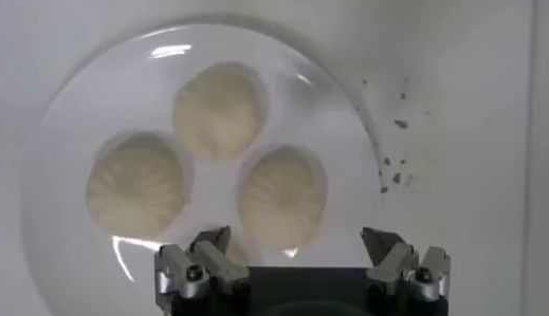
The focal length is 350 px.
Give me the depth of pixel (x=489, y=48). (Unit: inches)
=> 13.5in.
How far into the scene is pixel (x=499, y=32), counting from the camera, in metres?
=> 0.343m.
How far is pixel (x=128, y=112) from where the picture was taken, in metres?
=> 0.302m.
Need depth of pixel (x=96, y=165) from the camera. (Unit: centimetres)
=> 30.1cm.
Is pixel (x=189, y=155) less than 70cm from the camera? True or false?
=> True.
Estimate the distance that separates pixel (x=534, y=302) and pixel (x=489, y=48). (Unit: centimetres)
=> 26.4cm.
